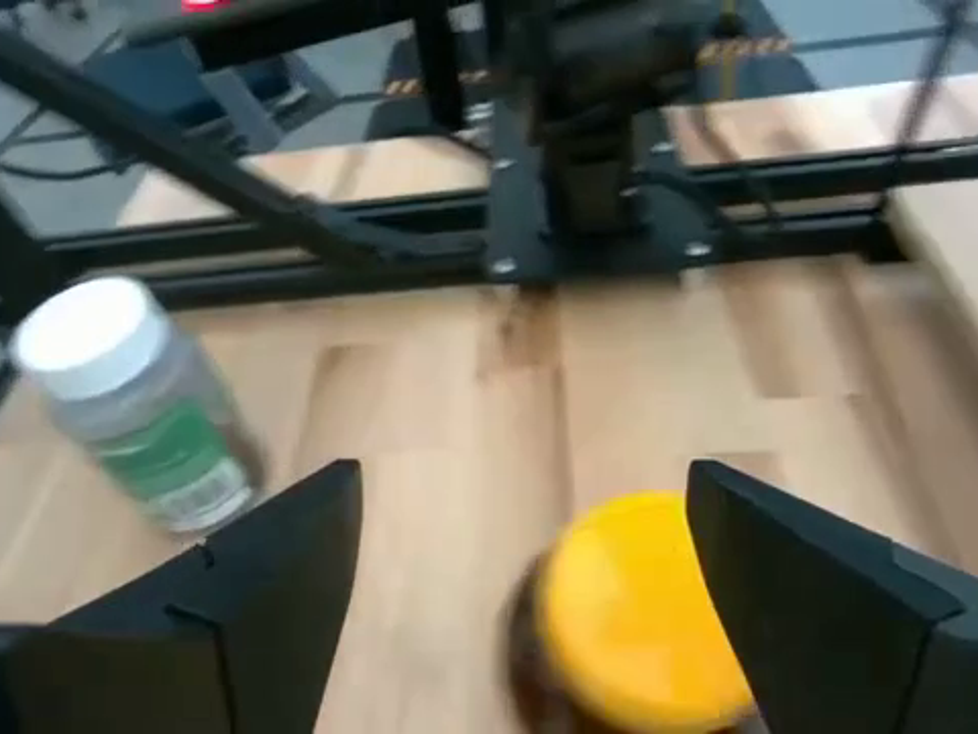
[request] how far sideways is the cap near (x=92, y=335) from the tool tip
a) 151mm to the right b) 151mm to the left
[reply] b
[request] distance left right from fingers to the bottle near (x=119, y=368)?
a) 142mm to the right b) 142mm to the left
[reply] b
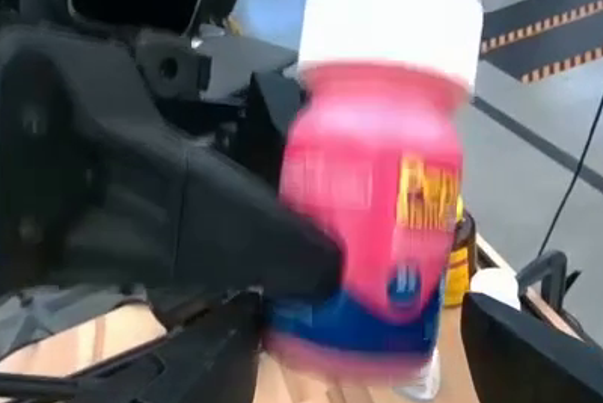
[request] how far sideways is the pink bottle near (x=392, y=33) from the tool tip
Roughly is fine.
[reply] 4mm to the right
